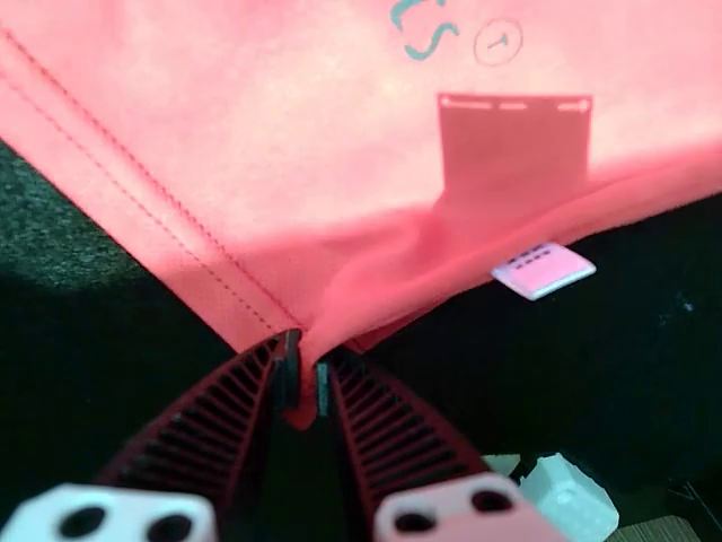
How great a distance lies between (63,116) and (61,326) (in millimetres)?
67

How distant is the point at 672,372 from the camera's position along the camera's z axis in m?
0.192

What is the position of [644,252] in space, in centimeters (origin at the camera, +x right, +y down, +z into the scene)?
(9.1, -0.3, 15.9)

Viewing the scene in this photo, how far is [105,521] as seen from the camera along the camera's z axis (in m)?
0.070

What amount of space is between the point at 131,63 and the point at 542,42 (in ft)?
0.294

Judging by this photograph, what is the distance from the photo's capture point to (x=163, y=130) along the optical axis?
0.116 metres

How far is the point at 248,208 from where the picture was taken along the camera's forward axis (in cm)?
12.8

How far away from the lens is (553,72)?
12.0 centimetres

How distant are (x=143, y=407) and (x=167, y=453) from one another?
94 mm

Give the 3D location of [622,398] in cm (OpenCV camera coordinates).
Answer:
(10.5, 5.2, 19.9)

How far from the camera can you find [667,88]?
124 millimetres

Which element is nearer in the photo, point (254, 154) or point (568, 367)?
point (254, 154)

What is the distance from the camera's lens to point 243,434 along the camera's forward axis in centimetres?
9.4

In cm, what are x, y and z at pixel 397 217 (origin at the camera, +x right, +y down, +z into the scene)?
(1.3, -1.2, 13.3)

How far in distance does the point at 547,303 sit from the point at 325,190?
0.086m

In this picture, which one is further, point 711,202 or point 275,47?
point 711,202

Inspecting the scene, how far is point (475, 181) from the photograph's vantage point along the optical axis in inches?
5.17

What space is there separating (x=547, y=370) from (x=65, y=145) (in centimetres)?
16.5

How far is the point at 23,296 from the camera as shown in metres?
0.143

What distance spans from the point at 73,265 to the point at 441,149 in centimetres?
10.2
